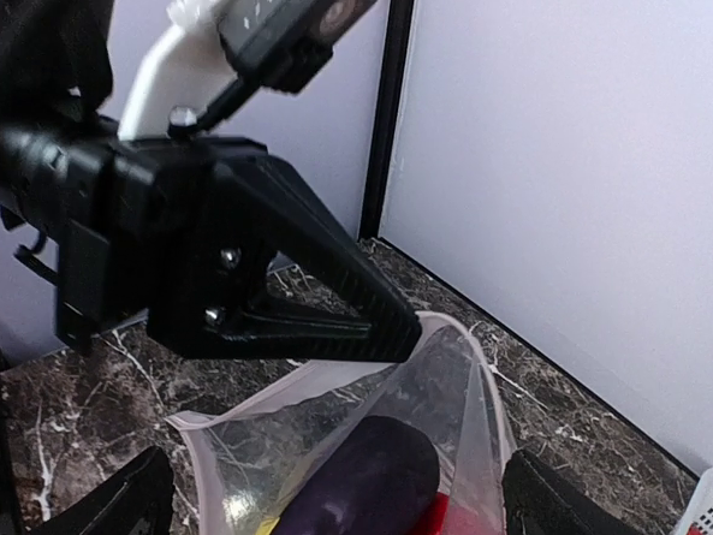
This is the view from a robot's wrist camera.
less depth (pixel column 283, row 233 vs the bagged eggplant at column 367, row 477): Pixel column 283, row 233
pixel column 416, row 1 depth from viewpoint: 60.4 cm
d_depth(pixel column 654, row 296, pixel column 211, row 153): 34.5 cm
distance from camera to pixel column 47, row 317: 48.3 cm
